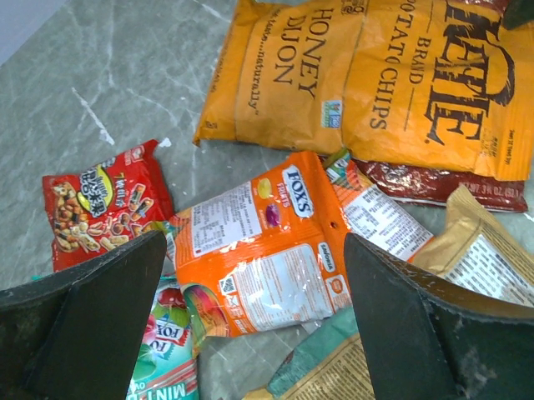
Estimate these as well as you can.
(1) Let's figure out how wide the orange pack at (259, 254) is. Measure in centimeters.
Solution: 14.0
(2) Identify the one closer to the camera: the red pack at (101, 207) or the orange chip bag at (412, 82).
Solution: orange chip bag
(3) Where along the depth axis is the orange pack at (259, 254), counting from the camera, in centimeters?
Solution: 24.6
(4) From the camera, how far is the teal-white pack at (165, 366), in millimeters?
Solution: 263
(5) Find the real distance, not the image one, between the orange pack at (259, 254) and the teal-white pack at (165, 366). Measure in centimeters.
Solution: 12.2
